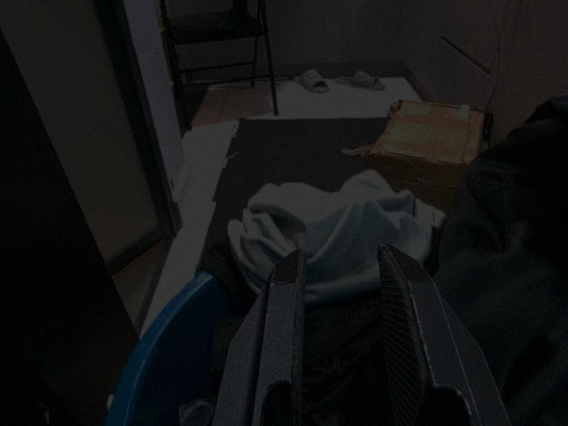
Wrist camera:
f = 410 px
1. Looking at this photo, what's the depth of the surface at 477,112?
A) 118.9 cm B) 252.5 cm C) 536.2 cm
A
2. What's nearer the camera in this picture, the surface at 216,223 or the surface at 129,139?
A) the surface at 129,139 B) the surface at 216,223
A
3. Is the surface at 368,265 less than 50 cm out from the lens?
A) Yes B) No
A
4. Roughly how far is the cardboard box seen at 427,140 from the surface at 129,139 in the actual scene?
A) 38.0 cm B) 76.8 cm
B
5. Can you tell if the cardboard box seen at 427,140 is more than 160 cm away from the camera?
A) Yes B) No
B
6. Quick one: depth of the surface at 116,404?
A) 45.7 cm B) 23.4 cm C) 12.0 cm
B
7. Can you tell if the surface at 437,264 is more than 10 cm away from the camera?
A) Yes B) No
A
